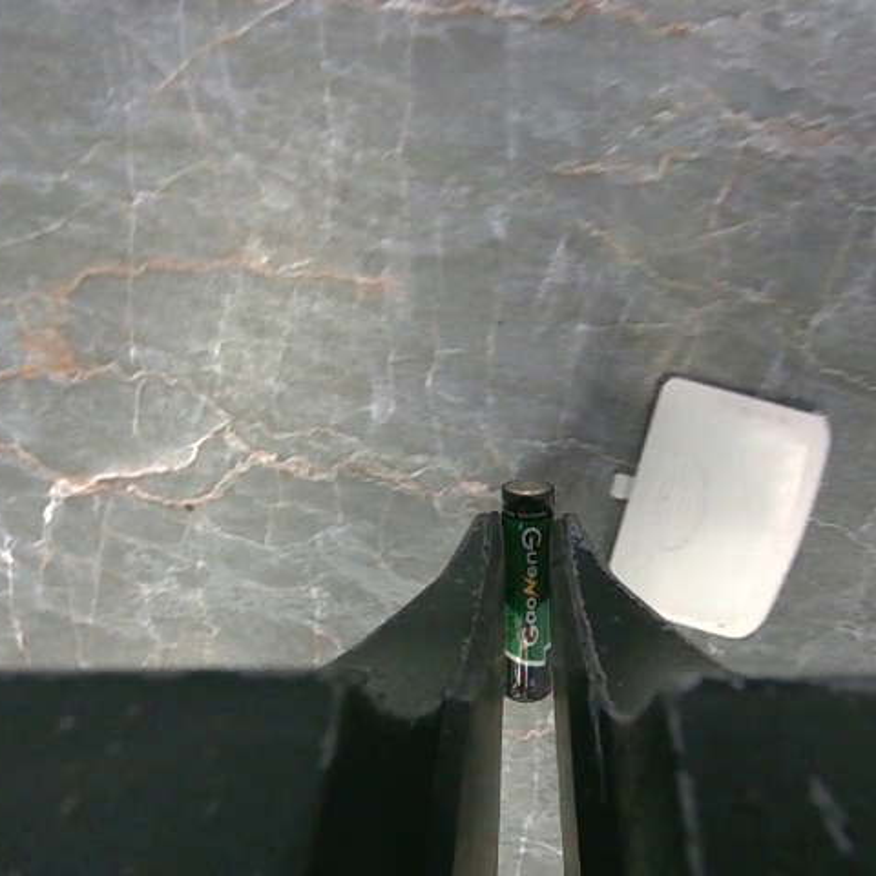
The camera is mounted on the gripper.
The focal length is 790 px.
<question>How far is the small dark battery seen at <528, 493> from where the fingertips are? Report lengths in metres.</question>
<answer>Around 0.01 m, I'd say.</answer>
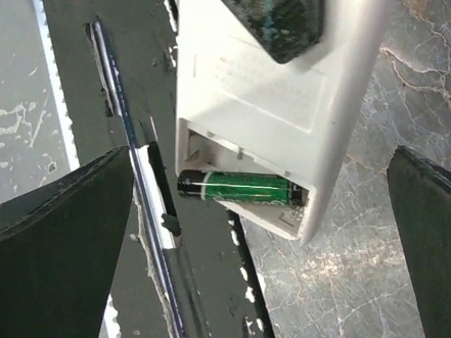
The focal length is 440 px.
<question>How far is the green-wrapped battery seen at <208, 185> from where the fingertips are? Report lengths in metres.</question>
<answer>Around 0.02 m, I'd say.</answer>
